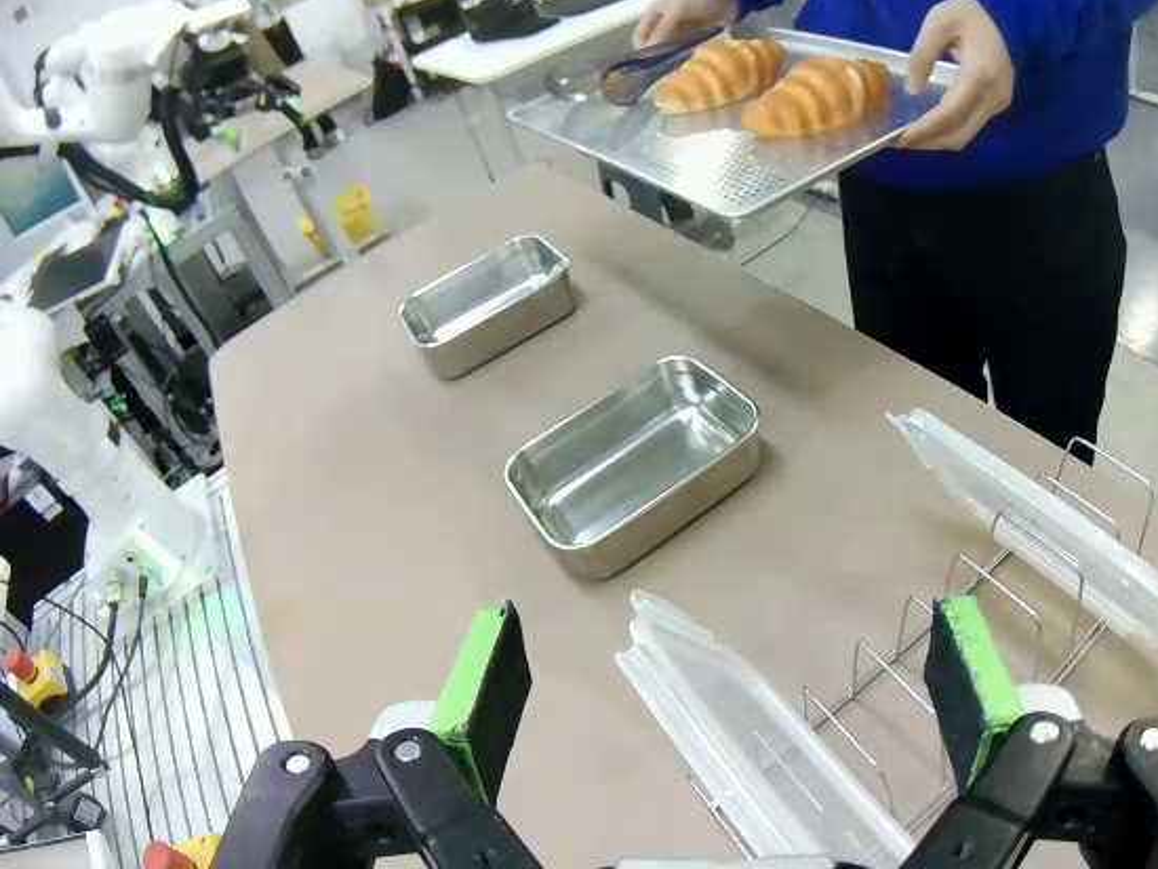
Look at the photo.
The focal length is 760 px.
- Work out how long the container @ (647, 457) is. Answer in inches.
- 7.6in
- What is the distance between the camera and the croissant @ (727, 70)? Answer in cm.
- 58.7cm
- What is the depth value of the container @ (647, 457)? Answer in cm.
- 63.4cm
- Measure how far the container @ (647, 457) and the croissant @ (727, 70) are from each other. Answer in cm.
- 32.7cm
